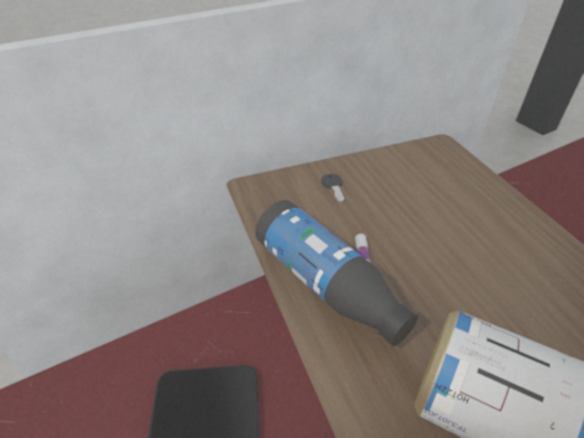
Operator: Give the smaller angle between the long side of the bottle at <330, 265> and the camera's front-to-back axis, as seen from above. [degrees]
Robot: 40
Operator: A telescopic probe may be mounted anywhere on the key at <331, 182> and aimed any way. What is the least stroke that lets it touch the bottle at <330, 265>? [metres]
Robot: 0.07
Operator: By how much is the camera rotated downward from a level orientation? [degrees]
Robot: 42
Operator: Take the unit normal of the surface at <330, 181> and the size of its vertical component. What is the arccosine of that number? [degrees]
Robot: 1
